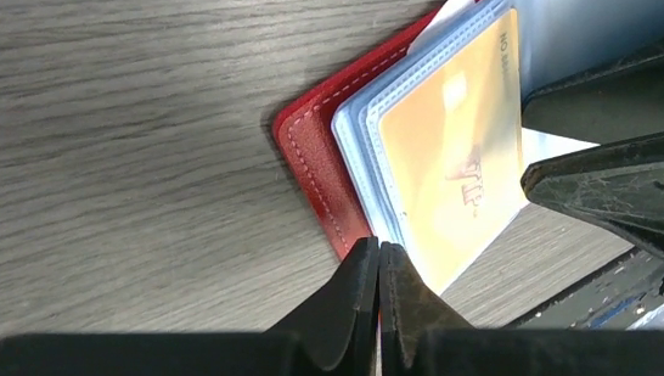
the spot at pixel (123, 45) vs the spot at pixel (500, 186), which is further away
Answer:
spot at pixel (500, 186)
Which is nearest the camera out of the spot at pixel (309, 78) and the spot at pixel (167, 344)?
Answer:
spot at pixel (167, 344)
I'm trying to figure out how much farther back the spot at pixel (274, 276) is than the spot at pixel (172, 231). Any idea in cm? Just the number.
Answer:
2.8
Estimate how far from the lens the spot at pixel (56, 141) is. Report lengths in cm. Just the number.
Answer:
10.4
